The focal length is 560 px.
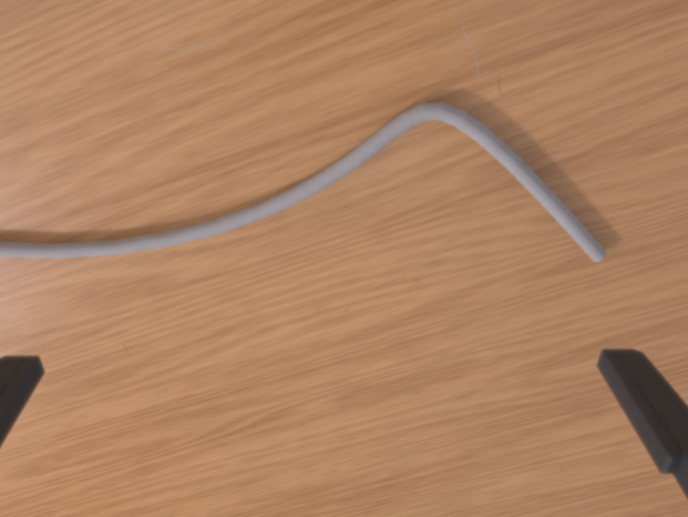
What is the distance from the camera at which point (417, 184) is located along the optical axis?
0.207 meters

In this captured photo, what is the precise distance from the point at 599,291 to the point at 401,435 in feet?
0.382

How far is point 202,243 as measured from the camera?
0.218 metres

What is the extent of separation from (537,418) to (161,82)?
226 mm

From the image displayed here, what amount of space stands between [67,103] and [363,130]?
101 millimetres

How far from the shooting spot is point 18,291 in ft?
0.744

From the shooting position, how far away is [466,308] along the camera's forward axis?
238 mm

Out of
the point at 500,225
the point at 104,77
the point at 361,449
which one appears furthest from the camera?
the point at 361,449

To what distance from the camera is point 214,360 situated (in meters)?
0.249

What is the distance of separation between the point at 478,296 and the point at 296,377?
9.0cm

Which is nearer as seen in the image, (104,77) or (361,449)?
(104,77)

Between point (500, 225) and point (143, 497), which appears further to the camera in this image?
point (143, 497)

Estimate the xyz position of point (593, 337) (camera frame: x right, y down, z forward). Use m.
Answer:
(0.111, 0.035, 0.248)

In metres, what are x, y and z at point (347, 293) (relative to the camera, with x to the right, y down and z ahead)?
(0.001, 0.014, 0.232)

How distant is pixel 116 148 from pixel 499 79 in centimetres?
13.4

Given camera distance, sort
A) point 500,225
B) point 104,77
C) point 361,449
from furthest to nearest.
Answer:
point 361,449, point 500,225, point 104,77

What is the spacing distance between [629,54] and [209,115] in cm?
14.2

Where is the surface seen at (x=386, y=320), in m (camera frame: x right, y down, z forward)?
(0.018, 0.026, 0.240)

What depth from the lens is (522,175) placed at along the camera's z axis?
200 millimetres

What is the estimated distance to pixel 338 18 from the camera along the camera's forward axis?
17.7 cm

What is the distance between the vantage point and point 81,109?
189 millimetres

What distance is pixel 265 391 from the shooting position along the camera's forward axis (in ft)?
0.852

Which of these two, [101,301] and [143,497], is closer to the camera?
[101,301]
